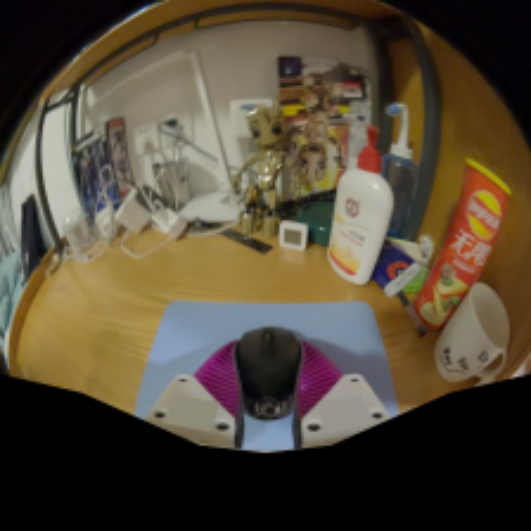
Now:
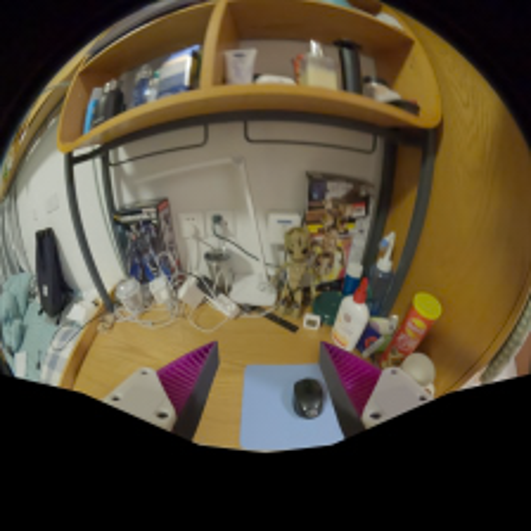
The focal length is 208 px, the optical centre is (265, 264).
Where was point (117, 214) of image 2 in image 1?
[74, 145]
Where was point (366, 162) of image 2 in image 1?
[354, 56]
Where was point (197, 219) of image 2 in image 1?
[151, 129]
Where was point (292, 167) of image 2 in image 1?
[261, 56]
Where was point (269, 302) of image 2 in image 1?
[231, 216]
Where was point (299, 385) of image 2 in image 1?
[250, 340]
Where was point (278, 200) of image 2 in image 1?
[245, 90]
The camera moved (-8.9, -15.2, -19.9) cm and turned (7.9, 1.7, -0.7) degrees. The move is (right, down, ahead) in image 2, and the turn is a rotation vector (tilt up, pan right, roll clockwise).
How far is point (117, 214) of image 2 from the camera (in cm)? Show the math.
Match in image 1: (74, 145)
Lens distortion: too large to triangulate
Depth ≈ 51.8 cm
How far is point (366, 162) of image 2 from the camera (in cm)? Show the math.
Match in image 1: (354, 56)
Lens distortion: too large to triangulate
Depth ≈ 50.7 cm
